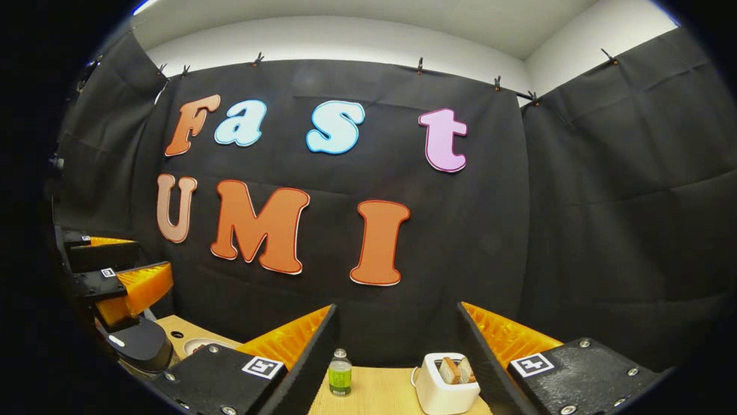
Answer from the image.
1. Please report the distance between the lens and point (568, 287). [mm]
535
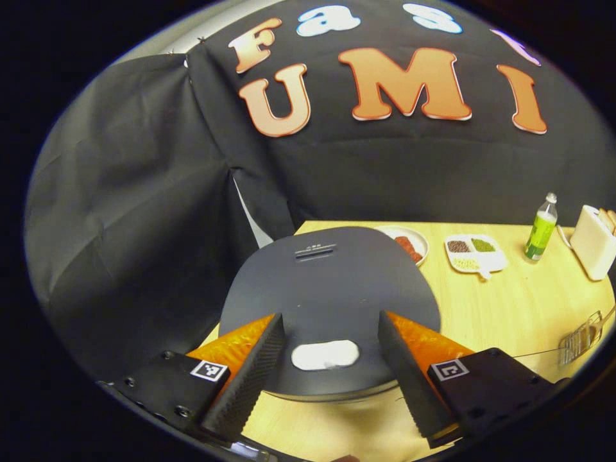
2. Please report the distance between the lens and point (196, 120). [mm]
692
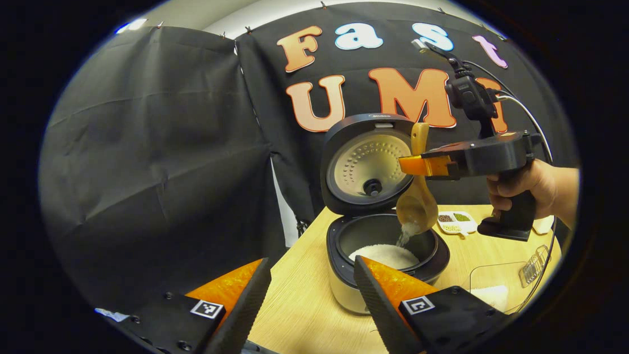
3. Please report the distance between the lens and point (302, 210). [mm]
1157
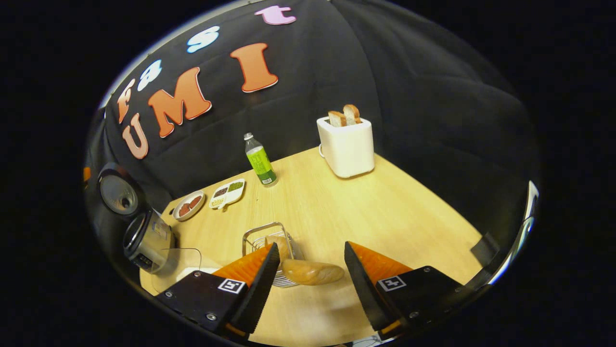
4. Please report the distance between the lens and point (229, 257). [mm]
278
